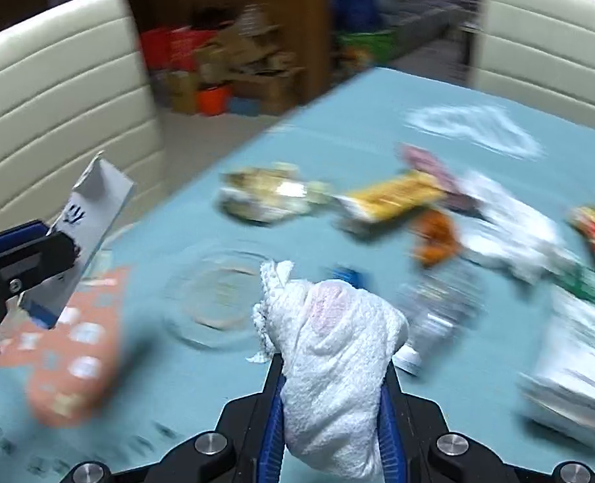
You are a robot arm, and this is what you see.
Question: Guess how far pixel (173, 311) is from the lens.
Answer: 0.263 m

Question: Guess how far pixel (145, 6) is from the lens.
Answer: 2.789 m

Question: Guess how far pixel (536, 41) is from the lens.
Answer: 0.536 m

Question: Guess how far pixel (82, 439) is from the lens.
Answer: 0.191 m

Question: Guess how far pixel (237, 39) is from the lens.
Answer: 2.101 m

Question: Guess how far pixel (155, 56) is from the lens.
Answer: 2.395 m

